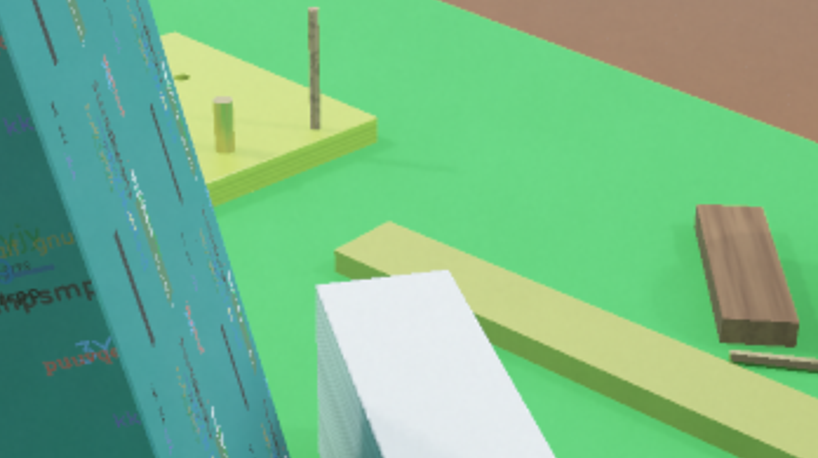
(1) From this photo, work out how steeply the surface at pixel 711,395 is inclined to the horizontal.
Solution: 0°
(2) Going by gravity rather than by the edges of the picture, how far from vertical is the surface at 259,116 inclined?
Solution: 90°
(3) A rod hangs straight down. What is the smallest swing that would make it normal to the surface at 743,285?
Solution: 0°
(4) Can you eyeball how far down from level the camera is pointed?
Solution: 28°
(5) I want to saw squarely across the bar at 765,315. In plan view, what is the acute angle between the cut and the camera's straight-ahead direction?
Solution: 86°
